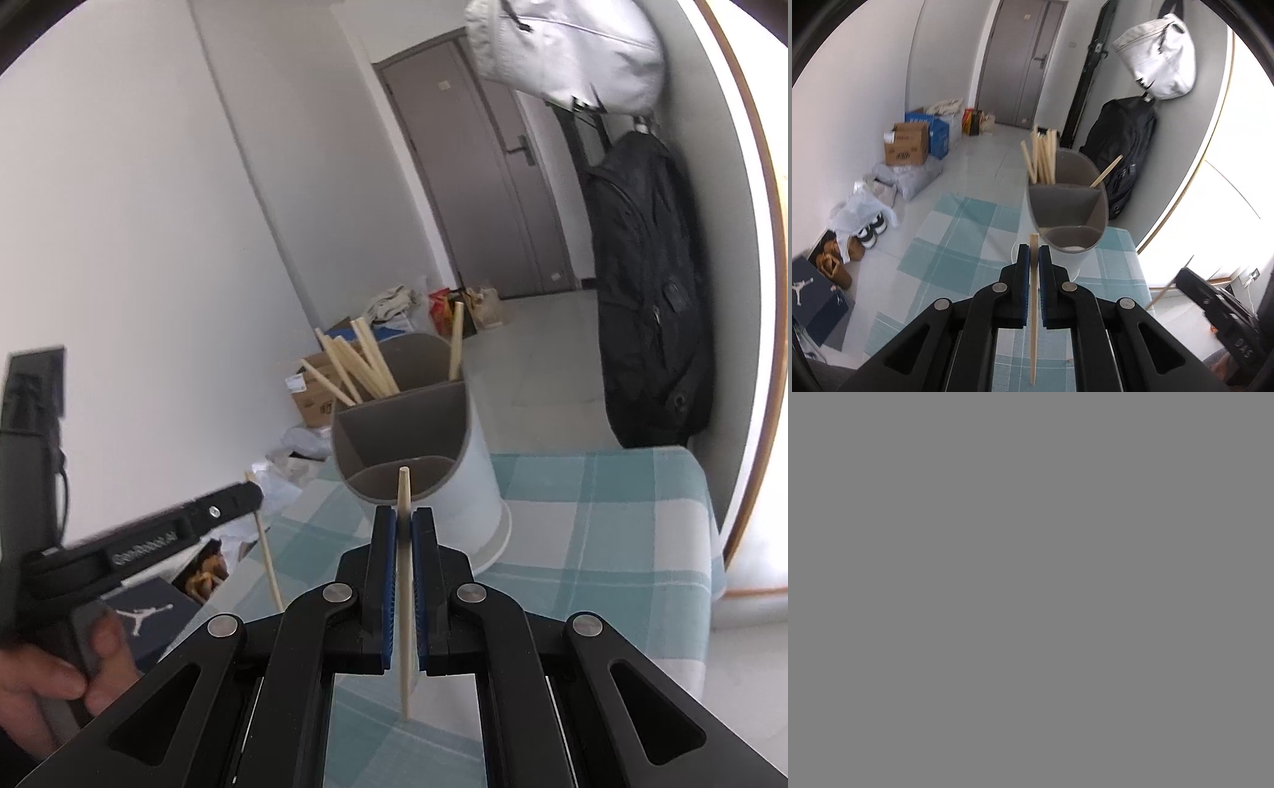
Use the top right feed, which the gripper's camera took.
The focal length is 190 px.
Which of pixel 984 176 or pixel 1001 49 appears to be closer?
pixel 984 176

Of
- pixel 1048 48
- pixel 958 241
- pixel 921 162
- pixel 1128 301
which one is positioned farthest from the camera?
pixel 1048 48

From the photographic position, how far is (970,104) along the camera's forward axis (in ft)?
7.089

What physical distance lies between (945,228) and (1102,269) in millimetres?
299

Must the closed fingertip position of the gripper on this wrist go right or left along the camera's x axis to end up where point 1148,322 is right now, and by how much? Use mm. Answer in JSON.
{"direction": "right", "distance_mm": 44}

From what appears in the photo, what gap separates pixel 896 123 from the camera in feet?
2.825

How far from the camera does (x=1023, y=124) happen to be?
2.386m

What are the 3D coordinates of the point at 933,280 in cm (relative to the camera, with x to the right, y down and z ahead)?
(-14.4, 10.7, 22.6)

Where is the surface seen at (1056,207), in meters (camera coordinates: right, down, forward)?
(0.032, 0.002, 0.242)

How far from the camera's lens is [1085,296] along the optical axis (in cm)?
7.1

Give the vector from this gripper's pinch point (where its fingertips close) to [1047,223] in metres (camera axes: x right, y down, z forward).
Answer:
(0.021, -0.011, 0.124)

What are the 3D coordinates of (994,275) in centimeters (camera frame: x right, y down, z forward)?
(-5.7, 10.5, 26.4)

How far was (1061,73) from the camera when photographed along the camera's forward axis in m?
1.888

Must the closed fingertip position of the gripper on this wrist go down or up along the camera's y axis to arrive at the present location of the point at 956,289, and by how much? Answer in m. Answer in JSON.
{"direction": "down", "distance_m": 0.083}

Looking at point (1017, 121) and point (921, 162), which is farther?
point (1017, 121)

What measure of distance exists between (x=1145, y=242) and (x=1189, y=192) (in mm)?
193

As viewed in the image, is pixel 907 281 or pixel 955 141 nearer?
pixel 907 281

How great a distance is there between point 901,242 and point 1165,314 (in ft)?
4.436

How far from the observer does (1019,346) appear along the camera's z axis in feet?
0.608

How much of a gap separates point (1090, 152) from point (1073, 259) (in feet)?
1.488

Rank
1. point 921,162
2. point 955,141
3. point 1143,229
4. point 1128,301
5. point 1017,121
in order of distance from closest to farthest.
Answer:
point 1128,301, point 1143,229, point 921,162, point 955,141, point 1017,121

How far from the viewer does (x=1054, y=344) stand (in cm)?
19.5

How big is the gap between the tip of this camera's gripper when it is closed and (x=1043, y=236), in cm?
6.8

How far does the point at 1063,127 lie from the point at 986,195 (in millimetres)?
1752

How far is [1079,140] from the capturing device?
128.1cm

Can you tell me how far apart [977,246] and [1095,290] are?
8.36 inches

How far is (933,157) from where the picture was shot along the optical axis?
1087 millimetres
